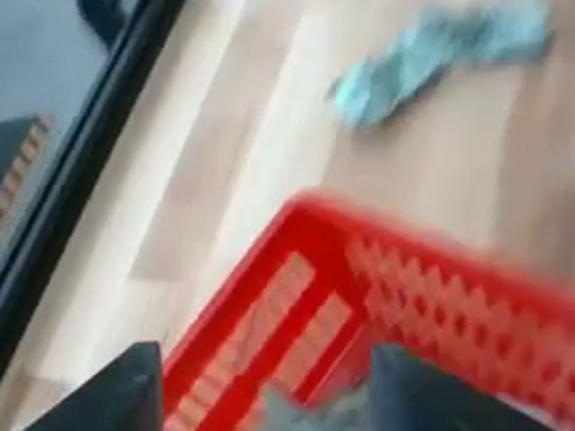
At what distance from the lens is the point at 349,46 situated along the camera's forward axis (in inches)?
13.57

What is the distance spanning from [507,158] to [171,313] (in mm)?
147

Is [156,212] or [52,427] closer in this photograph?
[52,427]

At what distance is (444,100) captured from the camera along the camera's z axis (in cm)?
29.8

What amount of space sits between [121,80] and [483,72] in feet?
0.67

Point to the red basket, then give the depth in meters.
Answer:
(489, 322), 0.192 meters

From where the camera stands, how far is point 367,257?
217 mm

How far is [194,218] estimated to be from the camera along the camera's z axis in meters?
0.32

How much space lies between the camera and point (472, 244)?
253 millimetres

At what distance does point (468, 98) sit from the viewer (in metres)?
0.29

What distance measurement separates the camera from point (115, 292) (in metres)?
0.32

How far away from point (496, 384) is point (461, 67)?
144mm

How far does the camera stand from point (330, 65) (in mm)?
343

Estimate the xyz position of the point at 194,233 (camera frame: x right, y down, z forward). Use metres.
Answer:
(-0.043, 0.009, 0.318)

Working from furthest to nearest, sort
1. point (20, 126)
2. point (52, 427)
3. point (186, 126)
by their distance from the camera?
1. point (20, 126)
2. point (186, 126)
3. point (52, 427)

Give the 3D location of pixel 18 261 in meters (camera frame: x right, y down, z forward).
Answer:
(-0.138, 0.024, 0.342)

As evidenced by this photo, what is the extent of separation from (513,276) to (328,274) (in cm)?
7.1

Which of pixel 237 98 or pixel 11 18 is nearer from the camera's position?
pixel 237 98
